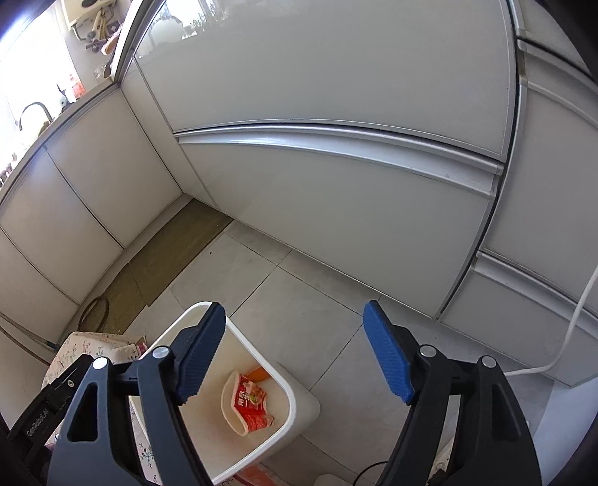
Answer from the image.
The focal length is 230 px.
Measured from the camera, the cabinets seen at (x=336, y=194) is 31 centimetres away.
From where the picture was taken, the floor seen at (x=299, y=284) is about 60 centimetres away.
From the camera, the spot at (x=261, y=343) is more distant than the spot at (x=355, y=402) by 15 centimetres.
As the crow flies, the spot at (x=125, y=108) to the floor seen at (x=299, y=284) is 98 centimetres.
